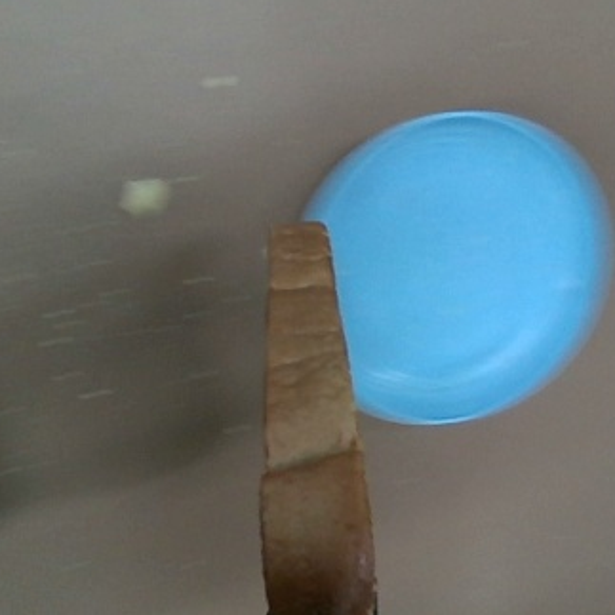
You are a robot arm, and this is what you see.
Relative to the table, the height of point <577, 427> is 0.0 inches.
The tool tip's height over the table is 11.9 inches.
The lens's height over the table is 16.9 inches.
